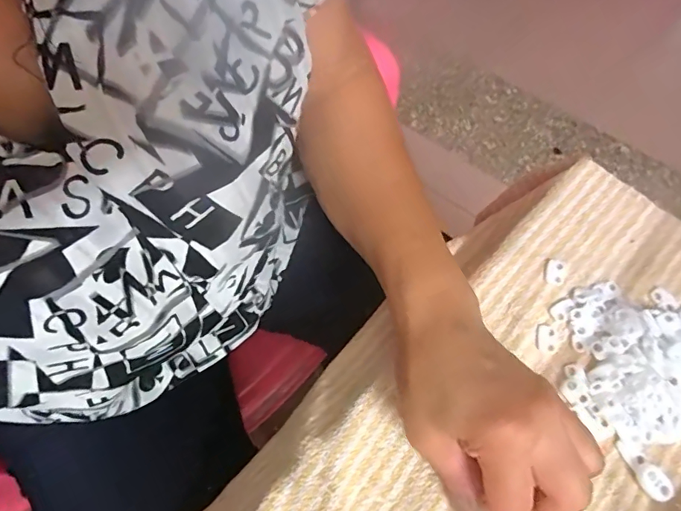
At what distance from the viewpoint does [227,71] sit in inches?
8.38

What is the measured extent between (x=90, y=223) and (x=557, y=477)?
0.244m

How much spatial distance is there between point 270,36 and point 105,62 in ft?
0.253

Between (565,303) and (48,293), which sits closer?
(48,293)

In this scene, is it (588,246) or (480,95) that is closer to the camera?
(588,246)

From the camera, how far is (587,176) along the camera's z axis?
1.180 ft

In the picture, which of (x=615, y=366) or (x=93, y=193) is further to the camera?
(x=615, y=366)

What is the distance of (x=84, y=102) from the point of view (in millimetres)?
183

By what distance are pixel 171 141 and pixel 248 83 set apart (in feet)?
0.156

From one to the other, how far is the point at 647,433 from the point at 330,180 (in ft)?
0.825

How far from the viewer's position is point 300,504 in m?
0.261

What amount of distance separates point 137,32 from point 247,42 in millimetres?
51

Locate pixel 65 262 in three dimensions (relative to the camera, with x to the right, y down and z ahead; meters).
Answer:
(-0.116, 0.003, 0.197)

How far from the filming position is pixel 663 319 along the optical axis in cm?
30.6

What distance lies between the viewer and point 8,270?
0.184 meters

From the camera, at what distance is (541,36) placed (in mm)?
1582

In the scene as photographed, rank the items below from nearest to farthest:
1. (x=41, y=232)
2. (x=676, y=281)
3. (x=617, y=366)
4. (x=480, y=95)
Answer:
(x=41, y=232) → (x=617, y=366) → (x=676, y=281) → (x=480, y=95)

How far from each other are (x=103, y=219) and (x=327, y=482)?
0.184 metres

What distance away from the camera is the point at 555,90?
5.507 ft

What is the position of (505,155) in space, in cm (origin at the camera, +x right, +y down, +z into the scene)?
(34.8, -21.1, 98.5)

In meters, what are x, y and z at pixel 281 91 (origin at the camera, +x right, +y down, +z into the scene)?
(-0.030, -0.084, 0.238)

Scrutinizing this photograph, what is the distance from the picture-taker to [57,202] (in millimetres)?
187

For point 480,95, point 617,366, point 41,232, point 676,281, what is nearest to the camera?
point 41,232
